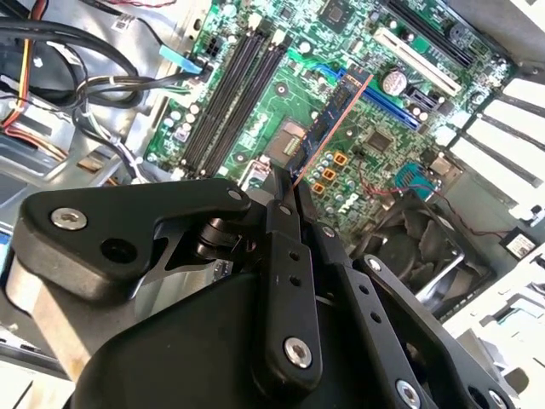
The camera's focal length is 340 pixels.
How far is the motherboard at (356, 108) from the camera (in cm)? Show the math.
Physical span ≈ 24.7 cm
Edges: (193, 49), (448, 142)
Span in pixels = √((448 − 193)² + (142 − 49)²) = 271 px
Depth = focal length × physical span ÷ span in pixels = 340 × 24.7 ÷ 271 = 31.0 cm
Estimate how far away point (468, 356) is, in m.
0.09
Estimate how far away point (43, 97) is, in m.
0.28
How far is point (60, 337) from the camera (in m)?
0.06
